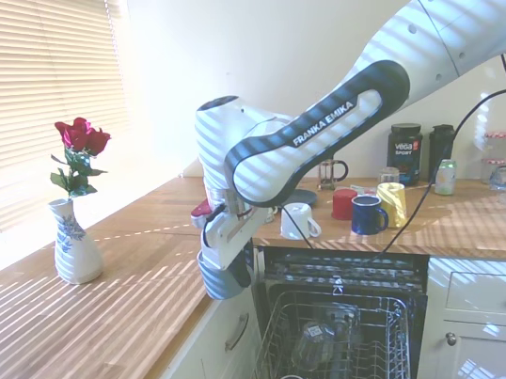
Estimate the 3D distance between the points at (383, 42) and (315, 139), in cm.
13.5
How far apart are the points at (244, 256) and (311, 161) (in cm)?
28.8
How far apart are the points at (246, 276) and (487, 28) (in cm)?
53.4
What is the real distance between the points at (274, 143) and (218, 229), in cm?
19.2
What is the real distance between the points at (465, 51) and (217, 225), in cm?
40.9
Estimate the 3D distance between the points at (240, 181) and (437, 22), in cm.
29.1
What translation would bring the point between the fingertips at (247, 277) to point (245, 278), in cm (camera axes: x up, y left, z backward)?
0.0, 0.3, 1.1
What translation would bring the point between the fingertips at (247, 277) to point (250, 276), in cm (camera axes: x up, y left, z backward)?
0.4, -0.6, 1.3
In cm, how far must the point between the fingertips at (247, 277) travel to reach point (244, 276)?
1.8
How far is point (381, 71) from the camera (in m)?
0.419
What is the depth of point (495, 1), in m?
0.389
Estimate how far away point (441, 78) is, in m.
0.446
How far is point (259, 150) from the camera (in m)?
0.473
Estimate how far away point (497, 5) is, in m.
0.390
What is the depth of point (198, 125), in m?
0.565
